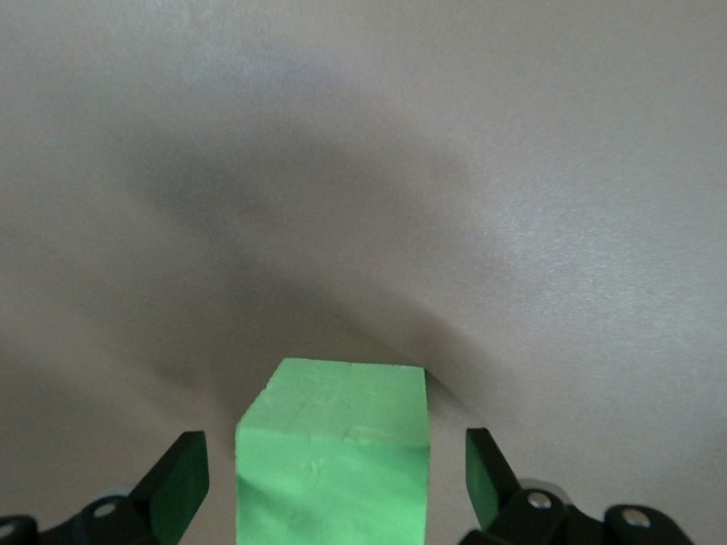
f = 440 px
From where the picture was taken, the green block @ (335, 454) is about 13 cm away.
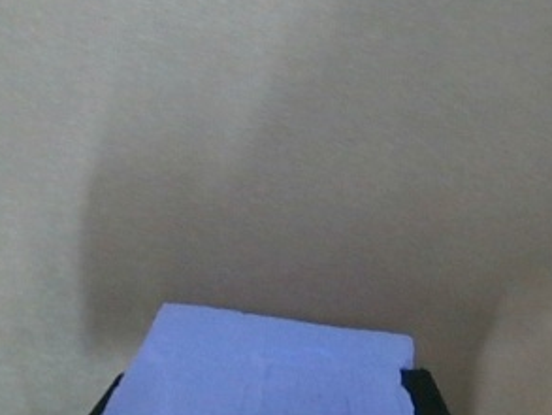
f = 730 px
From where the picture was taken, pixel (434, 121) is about 16 cm away.
